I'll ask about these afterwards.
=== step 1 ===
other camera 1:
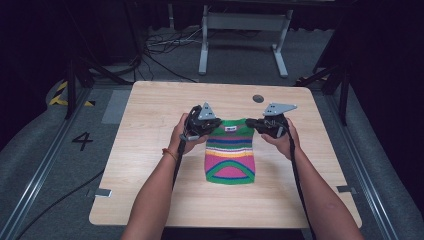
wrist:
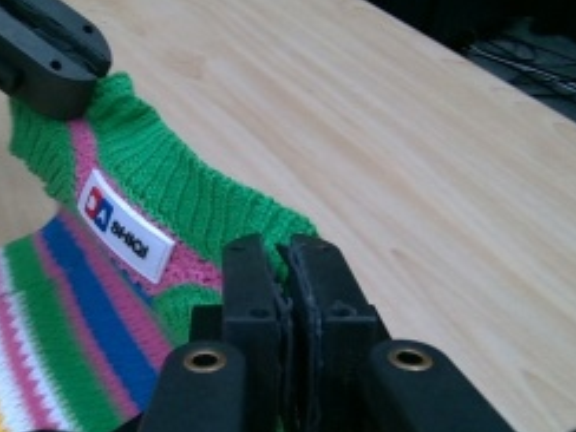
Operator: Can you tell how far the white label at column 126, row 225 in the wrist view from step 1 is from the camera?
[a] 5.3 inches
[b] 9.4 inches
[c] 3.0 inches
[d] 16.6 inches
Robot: a
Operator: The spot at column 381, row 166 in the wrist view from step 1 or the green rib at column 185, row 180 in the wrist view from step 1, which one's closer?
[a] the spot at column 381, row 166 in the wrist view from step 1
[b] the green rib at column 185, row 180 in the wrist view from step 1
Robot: b
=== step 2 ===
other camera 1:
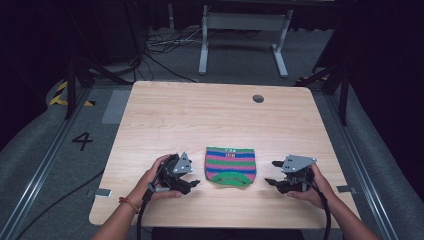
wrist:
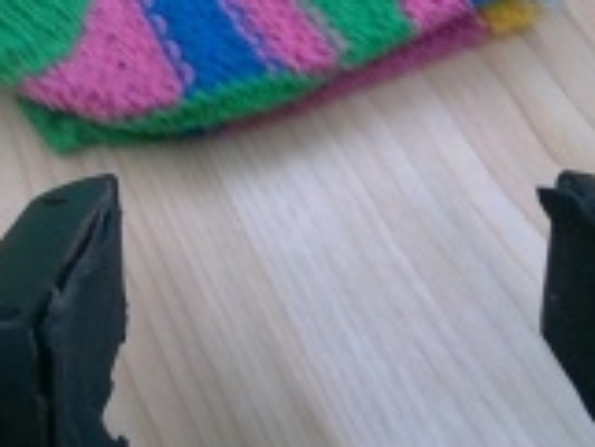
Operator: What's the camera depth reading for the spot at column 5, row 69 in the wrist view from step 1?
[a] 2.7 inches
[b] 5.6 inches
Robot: b
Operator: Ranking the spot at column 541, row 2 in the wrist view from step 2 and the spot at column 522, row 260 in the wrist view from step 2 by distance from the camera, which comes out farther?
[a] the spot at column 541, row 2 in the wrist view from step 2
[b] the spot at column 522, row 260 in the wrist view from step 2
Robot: a
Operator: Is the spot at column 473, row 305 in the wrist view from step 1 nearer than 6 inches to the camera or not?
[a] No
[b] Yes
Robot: a
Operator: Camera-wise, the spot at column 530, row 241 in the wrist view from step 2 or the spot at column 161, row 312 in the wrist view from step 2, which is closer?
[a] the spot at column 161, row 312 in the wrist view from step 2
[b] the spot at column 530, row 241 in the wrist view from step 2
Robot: a
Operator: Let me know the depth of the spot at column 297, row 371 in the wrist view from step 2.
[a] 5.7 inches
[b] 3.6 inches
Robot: a
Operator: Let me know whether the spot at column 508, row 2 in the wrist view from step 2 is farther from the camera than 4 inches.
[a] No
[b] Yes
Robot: b
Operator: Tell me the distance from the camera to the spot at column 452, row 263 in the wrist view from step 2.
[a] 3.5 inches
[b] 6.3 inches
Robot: b
